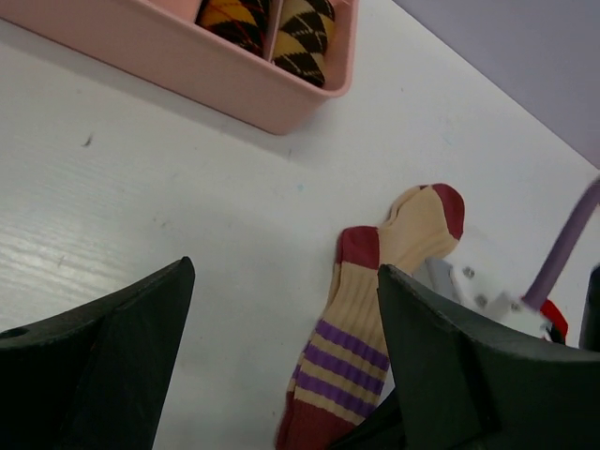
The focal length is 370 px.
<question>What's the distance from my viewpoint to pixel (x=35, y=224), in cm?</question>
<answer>23 centimeters</answer>
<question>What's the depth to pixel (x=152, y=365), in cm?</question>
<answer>11 centimeters</answer>
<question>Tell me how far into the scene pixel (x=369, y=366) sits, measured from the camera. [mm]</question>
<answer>320 millimeters</answer>
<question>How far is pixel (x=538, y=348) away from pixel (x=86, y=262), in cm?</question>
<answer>25 centimeters</answer>
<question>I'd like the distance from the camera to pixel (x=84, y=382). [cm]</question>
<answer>8 centimeters</answer>
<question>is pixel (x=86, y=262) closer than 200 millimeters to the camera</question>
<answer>no</answer>
